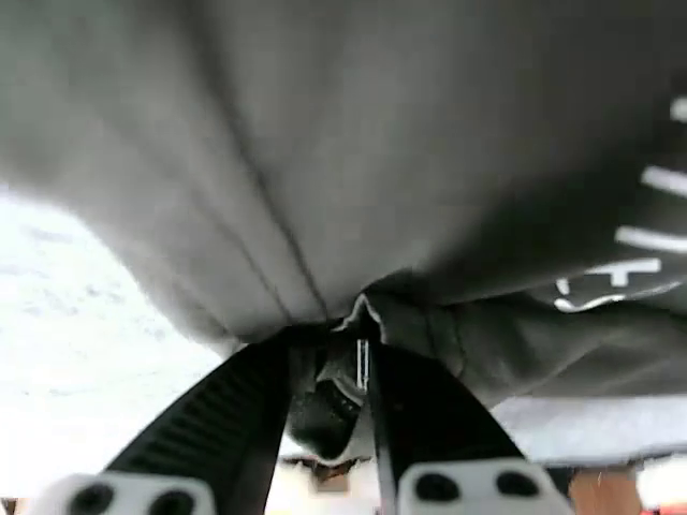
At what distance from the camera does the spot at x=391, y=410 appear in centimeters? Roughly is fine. roughly 9 centimeters
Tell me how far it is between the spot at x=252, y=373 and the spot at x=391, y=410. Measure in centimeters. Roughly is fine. roughly 3 centimeters
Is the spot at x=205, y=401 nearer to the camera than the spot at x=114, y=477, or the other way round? the spot at x=114, y=477
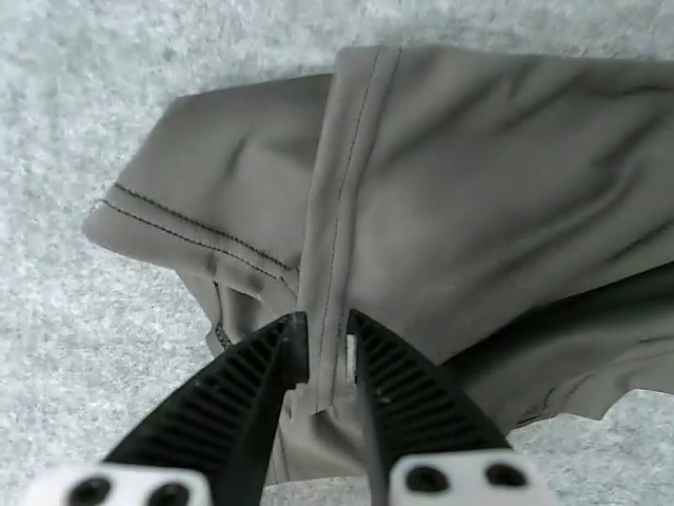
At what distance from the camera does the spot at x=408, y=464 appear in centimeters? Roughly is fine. roughly 7 centimeters
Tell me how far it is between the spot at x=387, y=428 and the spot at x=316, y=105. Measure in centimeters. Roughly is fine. roughly 11 centimeters
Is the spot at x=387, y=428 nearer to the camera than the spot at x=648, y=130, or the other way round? the spot at x=387, y=428
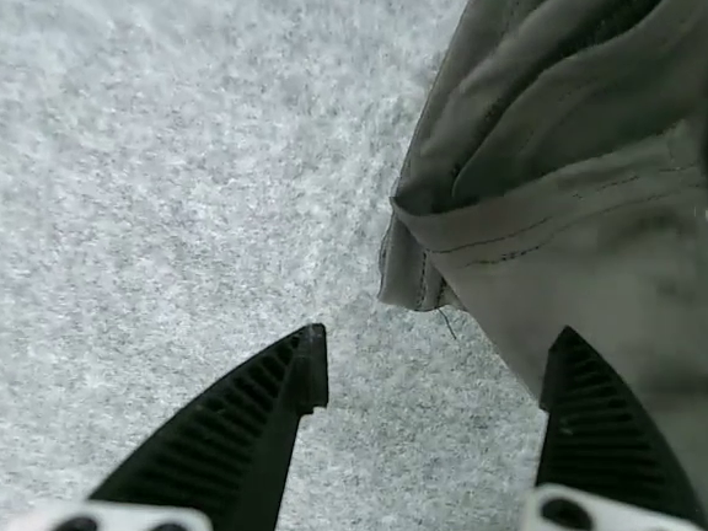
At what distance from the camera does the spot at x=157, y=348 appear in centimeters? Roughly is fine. roughly 20 centimeters
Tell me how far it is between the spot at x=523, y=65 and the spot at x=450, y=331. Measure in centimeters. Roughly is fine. roughly 10 centimeters
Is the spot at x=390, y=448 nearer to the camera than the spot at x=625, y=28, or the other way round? the spot at x=625, y=28
